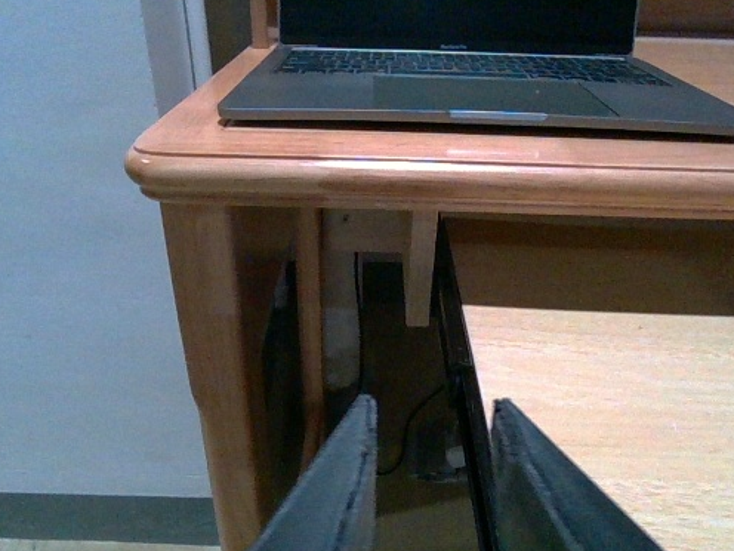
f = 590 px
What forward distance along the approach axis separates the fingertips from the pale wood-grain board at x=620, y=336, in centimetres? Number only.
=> 17.8
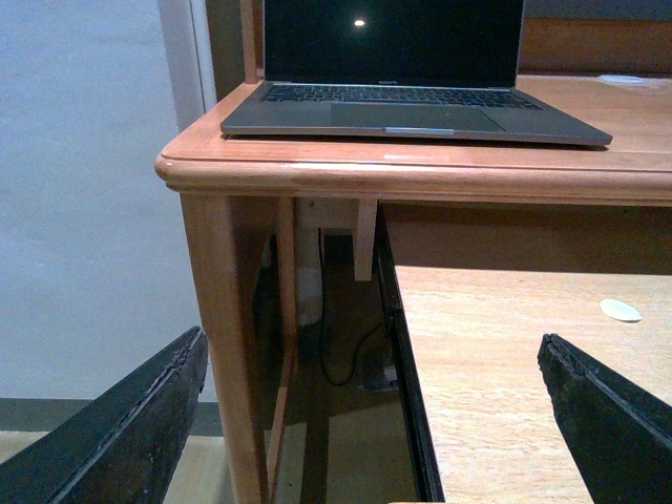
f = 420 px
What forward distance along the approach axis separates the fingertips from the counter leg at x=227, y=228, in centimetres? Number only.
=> 22.0
